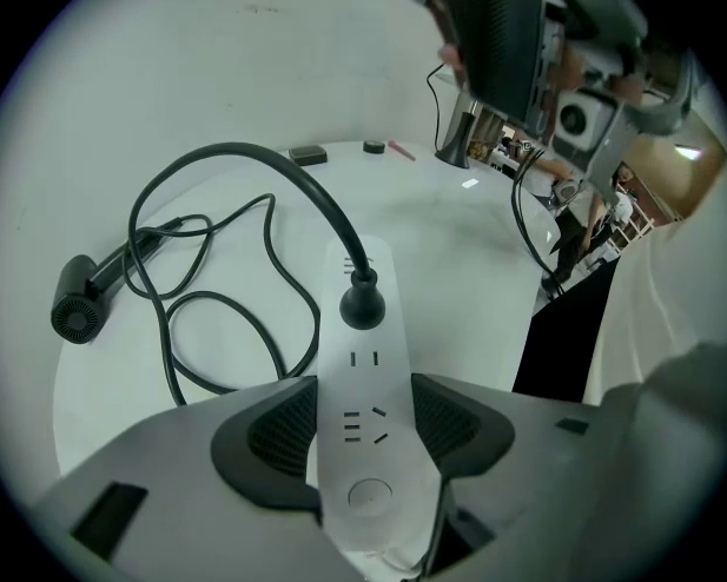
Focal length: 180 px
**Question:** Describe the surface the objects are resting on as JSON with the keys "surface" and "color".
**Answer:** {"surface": "table", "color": "white"}

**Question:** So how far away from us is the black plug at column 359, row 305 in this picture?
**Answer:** 0.099 metres.

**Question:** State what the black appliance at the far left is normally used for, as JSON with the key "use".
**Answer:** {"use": "drying hair"}

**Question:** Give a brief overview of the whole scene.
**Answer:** A gripper's two jaws are around a white power strip that has a black plug in it. A black hair dryer with a long, looping cord lies to the left, and a few small items sit towards the back. Another gripper-like device with a camera is at the upper right, with people and clutter visible in the background.

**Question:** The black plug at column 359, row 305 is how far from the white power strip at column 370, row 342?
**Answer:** 0.022 metres.

